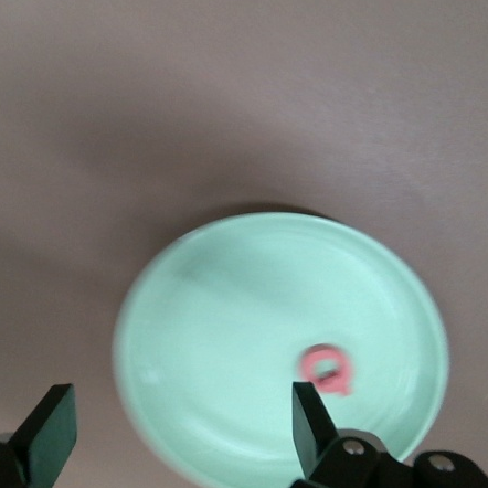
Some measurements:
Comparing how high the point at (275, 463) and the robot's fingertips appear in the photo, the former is lower.
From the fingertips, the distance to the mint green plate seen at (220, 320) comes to 0.115 m.
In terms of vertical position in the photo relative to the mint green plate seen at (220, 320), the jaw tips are further down.
